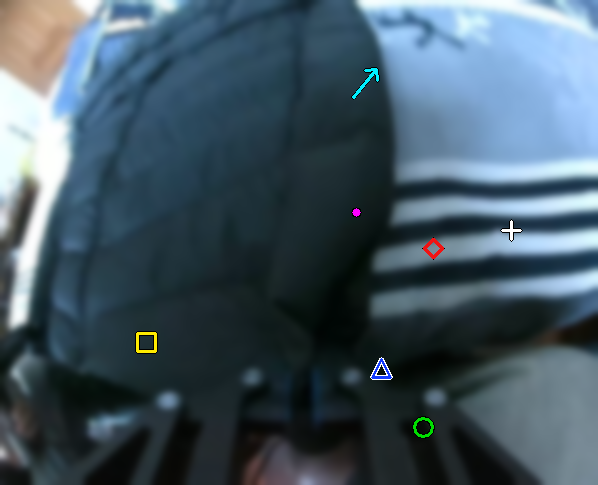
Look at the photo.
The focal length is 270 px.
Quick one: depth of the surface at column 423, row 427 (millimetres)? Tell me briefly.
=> The depth is 58 mm.
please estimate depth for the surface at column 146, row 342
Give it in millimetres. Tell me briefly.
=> It's 154 mm away.
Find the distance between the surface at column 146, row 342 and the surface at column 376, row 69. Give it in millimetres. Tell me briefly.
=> roughly 241 mm
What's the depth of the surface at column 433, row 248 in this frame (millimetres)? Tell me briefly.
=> 126 mm, roughly.
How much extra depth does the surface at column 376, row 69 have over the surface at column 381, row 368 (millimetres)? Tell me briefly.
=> My estimate is 31 mm.
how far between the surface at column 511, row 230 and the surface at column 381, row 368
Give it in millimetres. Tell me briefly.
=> Somewhere around 103 mm.
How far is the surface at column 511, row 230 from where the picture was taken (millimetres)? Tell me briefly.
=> It's about 113 mm away.
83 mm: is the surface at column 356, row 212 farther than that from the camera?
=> Yep.
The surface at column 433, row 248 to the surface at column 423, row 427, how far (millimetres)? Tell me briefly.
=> Roughly 91 mm.
